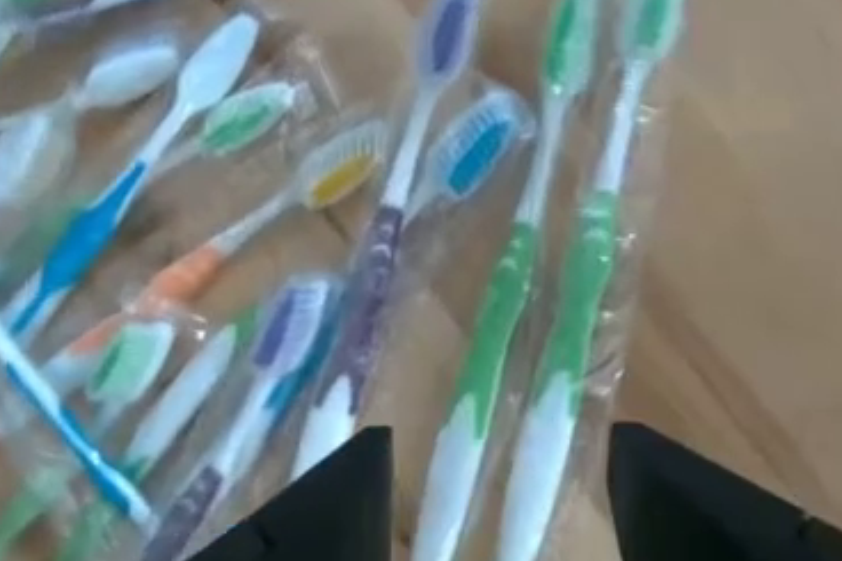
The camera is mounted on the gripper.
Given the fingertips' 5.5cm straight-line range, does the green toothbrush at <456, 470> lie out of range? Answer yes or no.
Yes.
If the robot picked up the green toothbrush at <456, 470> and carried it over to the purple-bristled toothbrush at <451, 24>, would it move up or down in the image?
Up.
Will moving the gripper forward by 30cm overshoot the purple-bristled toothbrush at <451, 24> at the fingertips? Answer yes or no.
Yes.
